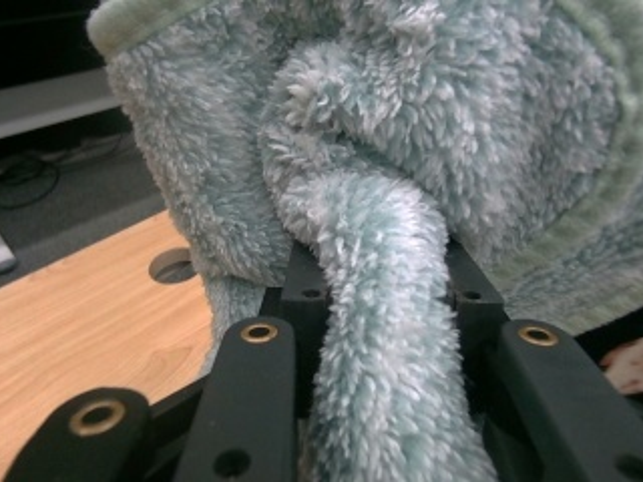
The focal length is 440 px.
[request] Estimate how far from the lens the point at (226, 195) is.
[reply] Around 9.9 cm
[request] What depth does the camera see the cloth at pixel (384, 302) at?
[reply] Around 7.6 cm
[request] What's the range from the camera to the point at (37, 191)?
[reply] Around 162.4 cm
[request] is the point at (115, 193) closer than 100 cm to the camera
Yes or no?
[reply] No
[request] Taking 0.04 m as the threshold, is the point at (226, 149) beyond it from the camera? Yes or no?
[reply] Yes
